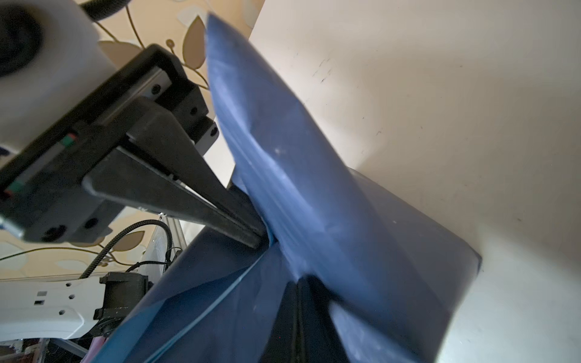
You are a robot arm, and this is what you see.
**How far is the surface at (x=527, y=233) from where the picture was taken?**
Around 14 cm

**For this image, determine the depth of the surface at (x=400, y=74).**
Around 23 cm

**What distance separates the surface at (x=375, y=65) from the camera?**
Around 25 cm

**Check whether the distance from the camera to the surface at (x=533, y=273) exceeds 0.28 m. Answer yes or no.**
No

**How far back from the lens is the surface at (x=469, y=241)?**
Around 16 cm

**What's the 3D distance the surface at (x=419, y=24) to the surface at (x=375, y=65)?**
Around 6 cm

